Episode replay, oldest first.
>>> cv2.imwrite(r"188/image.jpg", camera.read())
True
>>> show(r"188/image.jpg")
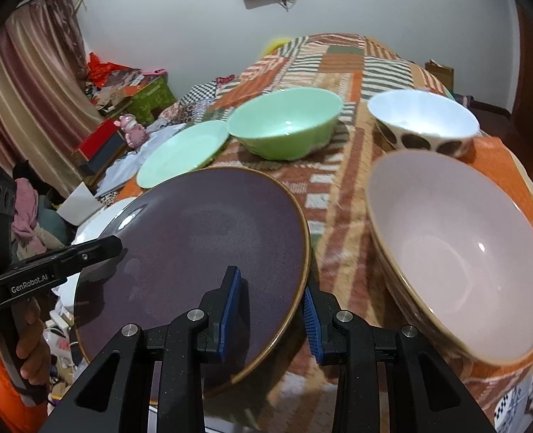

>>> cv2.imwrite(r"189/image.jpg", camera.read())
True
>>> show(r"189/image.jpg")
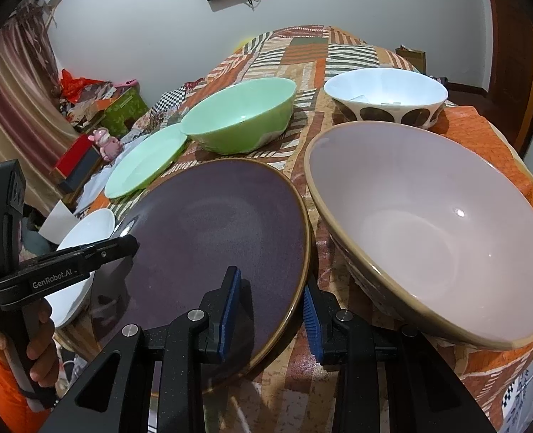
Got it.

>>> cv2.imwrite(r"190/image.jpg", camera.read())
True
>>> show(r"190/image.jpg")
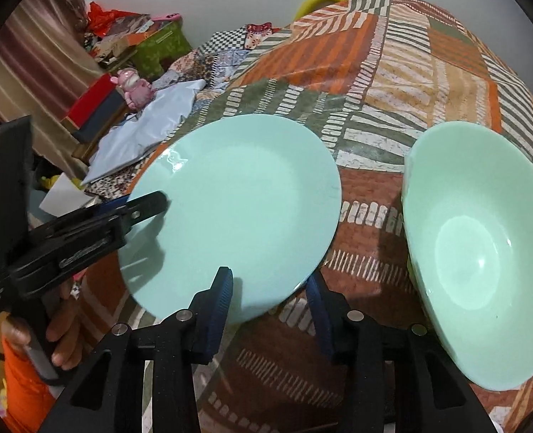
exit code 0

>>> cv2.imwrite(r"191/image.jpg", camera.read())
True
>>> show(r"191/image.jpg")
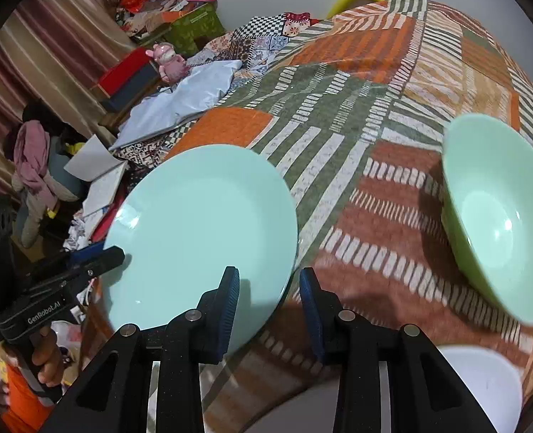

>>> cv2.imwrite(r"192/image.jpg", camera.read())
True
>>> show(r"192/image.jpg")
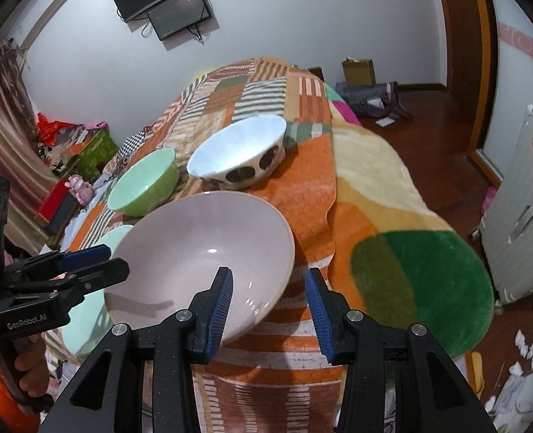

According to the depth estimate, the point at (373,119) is 1.301 m from the camera.
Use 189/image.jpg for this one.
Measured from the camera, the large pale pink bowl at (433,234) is 0.110 m away.
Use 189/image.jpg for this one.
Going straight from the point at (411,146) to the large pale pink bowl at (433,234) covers 0.061 m.
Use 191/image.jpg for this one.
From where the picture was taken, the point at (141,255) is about 0.165 m away.
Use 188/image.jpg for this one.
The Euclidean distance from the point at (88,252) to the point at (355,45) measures 0.789 m.
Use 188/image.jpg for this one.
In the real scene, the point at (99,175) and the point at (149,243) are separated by 1.058 m, point to point.
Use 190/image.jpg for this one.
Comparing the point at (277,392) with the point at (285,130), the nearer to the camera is the point at (277,392).
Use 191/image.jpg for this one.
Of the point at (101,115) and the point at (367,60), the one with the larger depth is the point at (101,115).
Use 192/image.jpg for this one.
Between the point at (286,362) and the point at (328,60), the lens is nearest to the point at (286,362).
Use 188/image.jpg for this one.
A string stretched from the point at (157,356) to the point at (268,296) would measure 0.061 m.
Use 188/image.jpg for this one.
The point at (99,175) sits 0.869 m from the camera.
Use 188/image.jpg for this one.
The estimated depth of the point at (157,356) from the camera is 0.061 m.
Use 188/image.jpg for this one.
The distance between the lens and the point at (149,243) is 0.164 m.
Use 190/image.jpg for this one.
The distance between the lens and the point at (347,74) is 0.204 m.
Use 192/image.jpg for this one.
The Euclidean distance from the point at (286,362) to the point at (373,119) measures 1.593 m.
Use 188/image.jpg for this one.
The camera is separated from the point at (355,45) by 0.491 m.
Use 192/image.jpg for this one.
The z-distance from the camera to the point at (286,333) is 0.131 m.
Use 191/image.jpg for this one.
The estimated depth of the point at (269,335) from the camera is 0.115 m.
